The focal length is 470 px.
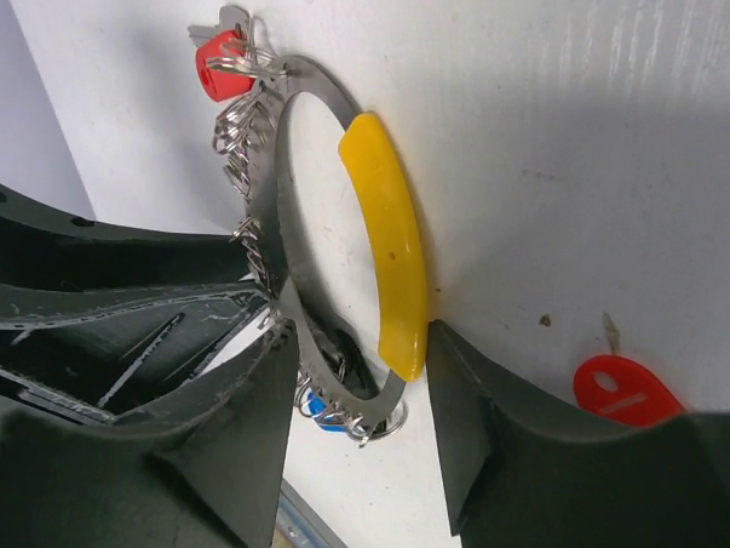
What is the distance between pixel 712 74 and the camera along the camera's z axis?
2.87 inches

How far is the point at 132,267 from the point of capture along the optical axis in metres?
0.21

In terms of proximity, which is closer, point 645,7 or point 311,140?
point 645,7

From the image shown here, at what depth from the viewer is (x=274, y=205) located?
190mm

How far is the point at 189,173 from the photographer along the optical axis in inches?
10.53

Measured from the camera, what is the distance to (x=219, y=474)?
0.07 metres

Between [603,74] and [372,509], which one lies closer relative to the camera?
[603,74]

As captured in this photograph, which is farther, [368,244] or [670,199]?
[368,244]

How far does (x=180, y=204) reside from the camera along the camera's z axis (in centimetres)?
30.0

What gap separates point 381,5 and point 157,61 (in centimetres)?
17.1

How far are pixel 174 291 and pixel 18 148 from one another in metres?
0.53

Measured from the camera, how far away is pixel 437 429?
129 millimetres

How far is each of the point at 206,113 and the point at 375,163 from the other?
4.87 inches

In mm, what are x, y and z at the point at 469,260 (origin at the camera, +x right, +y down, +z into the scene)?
(28, -4, 128)

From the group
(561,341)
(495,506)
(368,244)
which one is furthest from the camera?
(368,244)

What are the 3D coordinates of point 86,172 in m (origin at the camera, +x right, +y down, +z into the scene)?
(-0.304, -0.110, 0.511)

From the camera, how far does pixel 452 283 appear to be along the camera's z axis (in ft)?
0.45

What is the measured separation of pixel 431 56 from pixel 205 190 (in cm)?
17.8

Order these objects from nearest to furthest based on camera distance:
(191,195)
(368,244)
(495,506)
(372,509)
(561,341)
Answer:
1. (495,506)
2. (561,341)
3. (368,244)
4. (372,509)
5. (191,195)

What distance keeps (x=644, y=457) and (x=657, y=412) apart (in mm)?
72

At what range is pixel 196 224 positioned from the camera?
0.29 meters

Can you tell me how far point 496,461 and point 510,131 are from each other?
0.226ft

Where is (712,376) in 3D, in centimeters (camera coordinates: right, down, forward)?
(6.8, 2.0, 9.0)
